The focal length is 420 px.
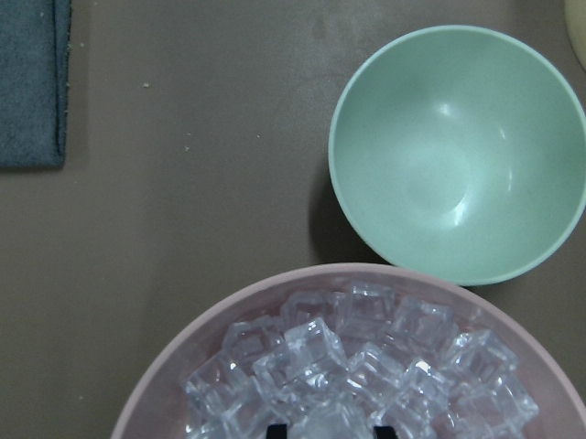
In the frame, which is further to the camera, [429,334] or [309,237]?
[309,237]

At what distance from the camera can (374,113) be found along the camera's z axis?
0.838 feet

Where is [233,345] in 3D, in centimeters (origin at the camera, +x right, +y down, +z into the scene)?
(-3.0, 6.2, 20.6)

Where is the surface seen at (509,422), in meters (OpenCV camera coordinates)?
(0.098, 0.093, 0.192)

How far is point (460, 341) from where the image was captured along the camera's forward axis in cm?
19.5

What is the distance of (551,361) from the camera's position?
16.5cm

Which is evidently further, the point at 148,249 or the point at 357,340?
the point at 148,249

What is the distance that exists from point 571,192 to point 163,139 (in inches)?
9.37

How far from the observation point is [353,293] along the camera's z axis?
0.199 m

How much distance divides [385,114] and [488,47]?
6.6 cm

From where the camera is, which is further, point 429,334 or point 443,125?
point 443,125

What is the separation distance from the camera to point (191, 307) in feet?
0.864

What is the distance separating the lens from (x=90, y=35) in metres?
0.279

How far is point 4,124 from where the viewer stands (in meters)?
0.260

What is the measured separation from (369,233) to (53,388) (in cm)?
21.3

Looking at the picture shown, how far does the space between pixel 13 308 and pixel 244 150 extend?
6.88 inches

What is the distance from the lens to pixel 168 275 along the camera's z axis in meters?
0.265

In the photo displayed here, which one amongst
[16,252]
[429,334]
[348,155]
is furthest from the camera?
[16,252]

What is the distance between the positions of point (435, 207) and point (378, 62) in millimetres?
97

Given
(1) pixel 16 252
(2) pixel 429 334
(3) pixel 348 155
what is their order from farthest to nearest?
(1) pixel 16 252 > (3) pixel 348 155 > (2) pixel 429 334

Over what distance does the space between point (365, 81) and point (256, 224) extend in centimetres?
10.7

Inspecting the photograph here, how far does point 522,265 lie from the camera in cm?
21.1

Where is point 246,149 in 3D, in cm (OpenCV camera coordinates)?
(-3.1, -4.4, 27.3)
